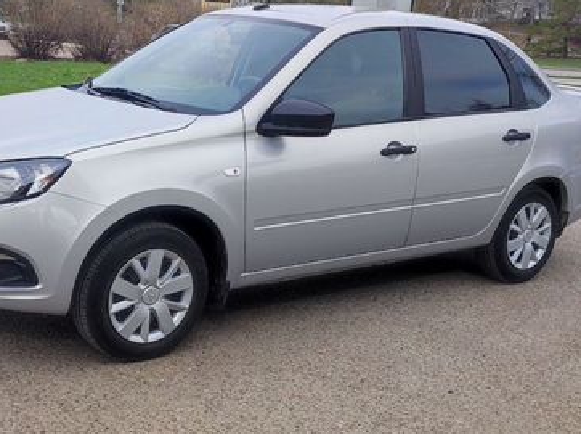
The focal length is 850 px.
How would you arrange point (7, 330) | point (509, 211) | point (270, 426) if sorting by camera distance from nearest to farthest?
point (270, 426)
point (7, 330)
point (509, 211)

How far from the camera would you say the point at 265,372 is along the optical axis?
414 centimetres

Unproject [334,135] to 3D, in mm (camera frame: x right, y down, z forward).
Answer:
(234, -440, 4620)

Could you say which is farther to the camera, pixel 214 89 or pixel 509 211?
pixel 509 211

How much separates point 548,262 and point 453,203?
157 centimetres

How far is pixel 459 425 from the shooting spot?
12.4 feet

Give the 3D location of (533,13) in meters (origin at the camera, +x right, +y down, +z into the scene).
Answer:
(19.17, -16.13, 68.95)

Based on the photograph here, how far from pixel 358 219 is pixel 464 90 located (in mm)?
1205

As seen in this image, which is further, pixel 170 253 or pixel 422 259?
pixel 422 259

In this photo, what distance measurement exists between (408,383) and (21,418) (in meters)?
1.81

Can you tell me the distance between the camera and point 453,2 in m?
48.7

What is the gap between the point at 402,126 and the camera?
194 inches

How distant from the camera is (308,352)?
441 centimetres

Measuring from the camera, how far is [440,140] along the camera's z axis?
509cm

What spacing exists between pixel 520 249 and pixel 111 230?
305 cm

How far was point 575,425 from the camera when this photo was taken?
387cm

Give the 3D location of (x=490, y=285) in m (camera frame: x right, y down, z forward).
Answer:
(1.32, 0.45, 5.79)

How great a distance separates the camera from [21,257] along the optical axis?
3.75 metres

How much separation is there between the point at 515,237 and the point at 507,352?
4.33 ft

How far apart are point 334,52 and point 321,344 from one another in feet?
5.24

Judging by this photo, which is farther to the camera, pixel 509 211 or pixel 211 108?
pixel 509 211

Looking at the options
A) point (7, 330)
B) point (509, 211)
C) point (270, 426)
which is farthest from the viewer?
point (509, 211)

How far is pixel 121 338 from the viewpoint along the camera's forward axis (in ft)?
13.2
